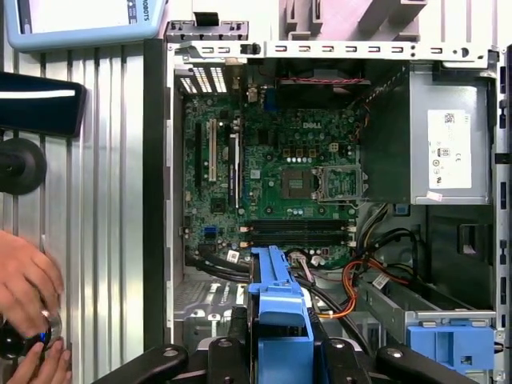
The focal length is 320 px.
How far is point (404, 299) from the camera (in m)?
0.400
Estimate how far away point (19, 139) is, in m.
0.456
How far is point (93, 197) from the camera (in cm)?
46.2
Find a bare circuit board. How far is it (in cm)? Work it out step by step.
Pixel: (273, 176)
Opposite edges: (184, 177), (362, 185)
Size in pixels = √((362 - 184)² + (185 - 177)²) = 178 px
Physical size ≈ 24.5 cm
Distance = focal length · physical size / size in pixels = 320 · 24.5 / 178 = 44.0 cm
